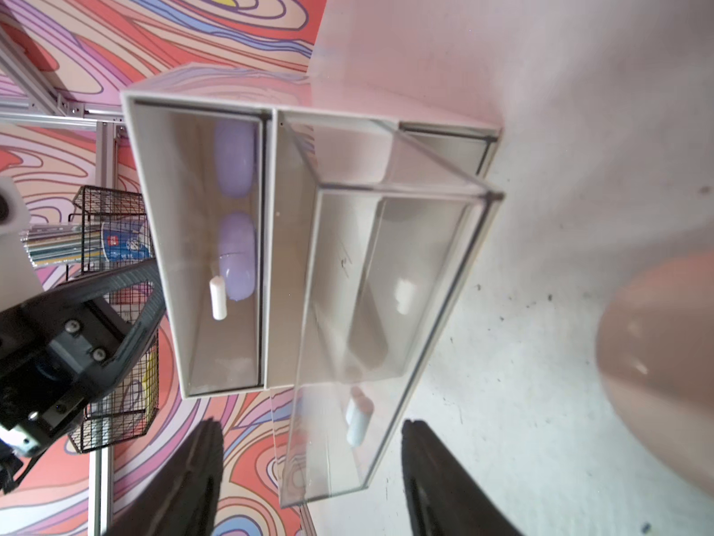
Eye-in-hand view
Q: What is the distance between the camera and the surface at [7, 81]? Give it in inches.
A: ~16.8 inches
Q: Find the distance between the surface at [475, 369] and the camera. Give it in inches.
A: ~6.1 inches
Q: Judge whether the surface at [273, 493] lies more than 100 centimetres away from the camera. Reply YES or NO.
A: NO
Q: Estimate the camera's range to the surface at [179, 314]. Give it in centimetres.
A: ~14.0 centimetres
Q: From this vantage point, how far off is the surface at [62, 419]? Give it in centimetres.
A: ~15.0 centimetres
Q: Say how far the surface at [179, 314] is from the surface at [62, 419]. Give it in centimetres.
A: ~9.8 centimetres
